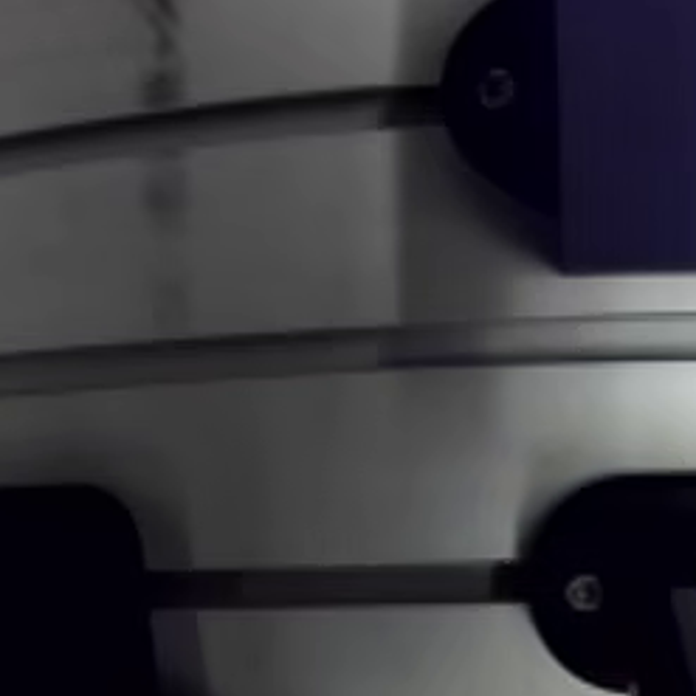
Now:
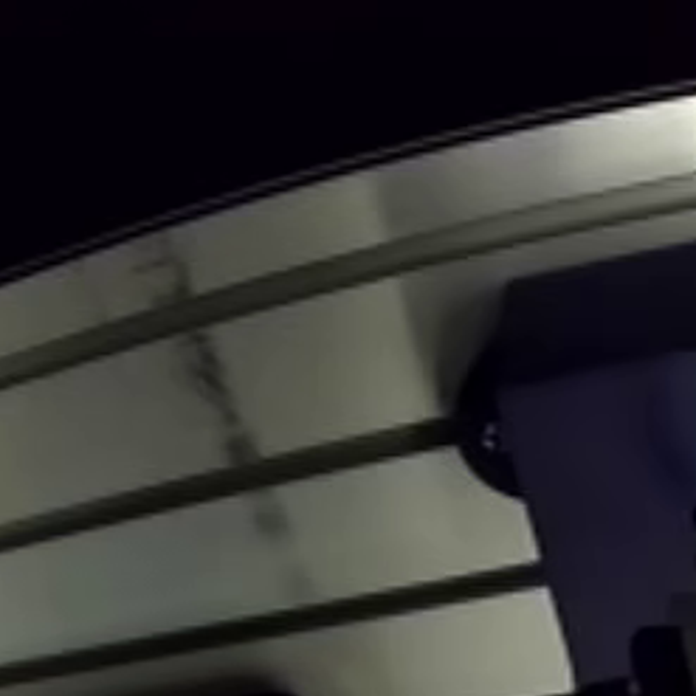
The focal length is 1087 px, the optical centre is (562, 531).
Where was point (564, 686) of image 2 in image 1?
[501, 550]
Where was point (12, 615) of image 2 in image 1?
out of view
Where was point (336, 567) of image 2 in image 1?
[232, 284]
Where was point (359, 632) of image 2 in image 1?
[236, 405]
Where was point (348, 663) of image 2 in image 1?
[209, 458]
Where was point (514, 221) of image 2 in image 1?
out of view
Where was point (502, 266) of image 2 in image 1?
out of view
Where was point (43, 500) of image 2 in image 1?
out of view
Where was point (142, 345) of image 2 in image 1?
out of view
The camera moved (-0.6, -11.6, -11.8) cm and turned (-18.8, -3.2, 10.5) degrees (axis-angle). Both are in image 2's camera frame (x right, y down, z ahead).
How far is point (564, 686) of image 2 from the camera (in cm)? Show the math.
Match in image 1: (501, 550)
Lens distortion: small
Corrected for the turn = (501, 550) rotated by (18.8, 3.2, -10.5) degrees = (531, 190)
Shift in y = 190 - 686 = -496 px
Pixels from centre = 190 - 531 = -341 px
Depth = (focal length * move down - pixels from centre * move ahead) / shift = (1087 * (-11.6) - (-341) * (-11.8)) / (-496) = (-12609.2 - 4023.8) / (-496) = -16633 / (-496) = 33.5 cm
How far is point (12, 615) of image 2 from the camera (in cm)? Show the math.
Match in image 1: out of view, so can't triangulate
Estimated depth: about 31.8 cm
